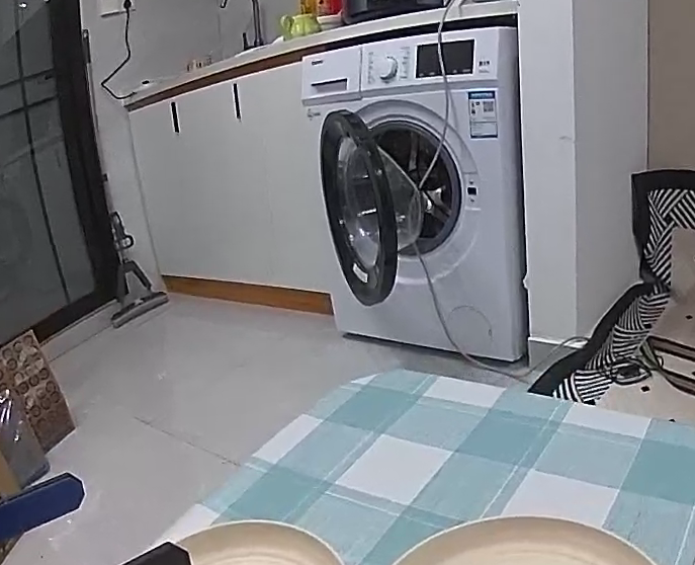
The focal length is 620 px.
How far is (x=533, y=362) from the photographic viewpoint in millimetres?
1491

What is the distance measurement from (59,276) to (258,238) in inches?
37.37

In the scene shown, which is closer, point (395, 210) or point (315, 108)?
point (395, 210)

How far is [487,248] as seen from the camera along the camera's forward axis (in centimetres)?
145.0

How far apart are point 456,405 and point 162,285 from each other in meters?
2.367

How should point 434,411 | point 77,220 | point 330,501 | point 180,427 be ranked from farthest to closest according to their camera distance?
point 77,220 > point 180,427 > point 434,411 > point 330,501

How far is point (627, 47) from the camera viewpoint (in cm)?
140.9

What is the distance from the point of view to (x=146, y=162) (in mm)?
2529

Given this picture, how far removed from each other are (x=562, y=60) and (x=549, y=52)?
34 mm

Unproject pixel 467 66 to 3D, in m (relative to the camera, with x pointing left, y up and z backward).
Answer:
(-0.232, 0.488, -1.316)

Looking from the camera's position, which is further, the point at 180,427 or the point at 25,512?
the point at 180,427

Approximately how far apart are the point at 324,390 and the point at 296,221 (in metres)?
0.627

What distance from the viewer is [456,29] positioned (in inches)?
53.63

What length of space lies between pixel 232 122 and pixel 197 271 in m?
0.715

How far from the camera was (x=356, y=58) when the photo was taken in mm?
1511

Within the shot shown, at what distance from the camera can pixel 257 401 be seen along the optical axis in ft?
5.432

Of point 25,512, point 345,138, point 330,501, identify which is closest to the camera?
point 25,512

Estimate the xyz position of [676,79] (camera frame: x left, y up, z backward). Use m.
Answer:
(-0.852, 0.622, -1.514)

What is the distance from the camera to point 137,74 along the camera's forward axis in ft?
8.286

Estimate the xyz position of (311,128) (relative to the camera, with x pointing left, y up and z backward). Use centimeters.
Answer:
(11.7, 41.9, -166.1)

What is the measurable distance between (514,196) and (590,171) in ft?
0.604

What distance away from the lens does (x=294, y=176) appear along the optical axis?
1954 millimetres

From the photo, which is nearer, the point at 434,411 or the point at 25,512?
the point at 25,512
